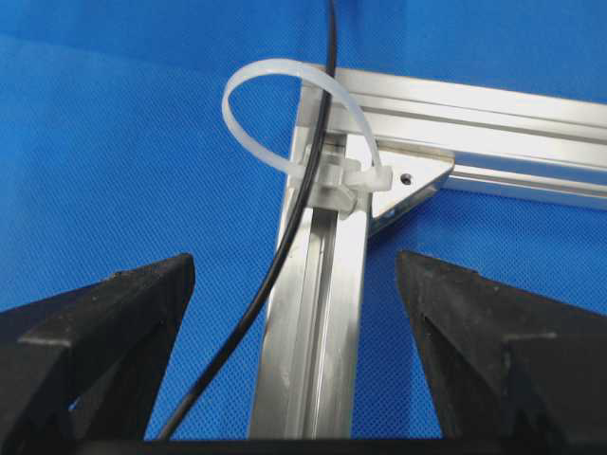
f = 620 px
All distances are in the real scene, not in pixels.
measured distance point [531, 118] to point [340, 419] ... 13.0 cm.
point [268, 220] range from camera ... 23.6 cm.
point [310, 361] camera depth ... 19.2 cm.
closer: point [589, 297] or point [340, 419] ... Point [340, 419].
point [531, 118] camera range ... 22.6 cm.
